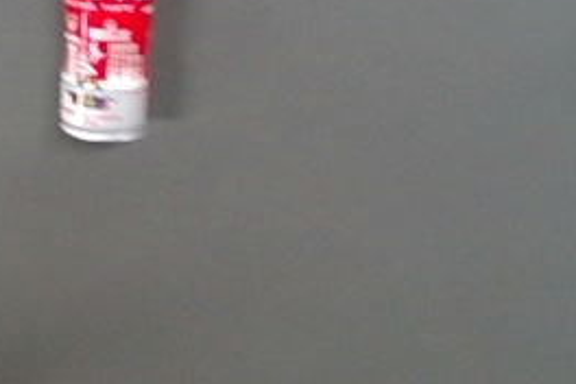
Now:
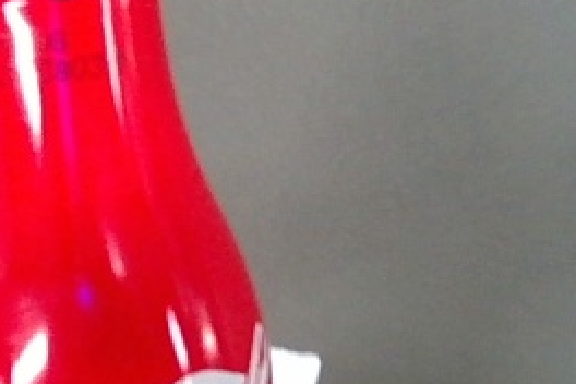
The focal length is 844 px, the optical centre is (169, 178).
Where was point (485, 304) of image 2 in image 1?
out of view
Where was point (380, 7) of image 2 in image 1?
out of view
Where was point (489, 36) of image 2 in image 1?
out of view
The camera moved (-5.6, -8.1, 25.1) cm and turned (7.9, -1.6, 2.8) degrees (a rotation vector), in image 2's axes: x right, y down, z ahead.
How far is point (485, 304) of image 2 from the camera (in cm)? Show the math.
In image 1: out of view, so can't triangulate
Depth by eye ≈ 25.6 cm
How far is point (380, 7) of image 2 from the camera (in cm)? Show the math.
In image 1: out of view, so can't triangulate
Depth by eye ≈ 23.1 cm
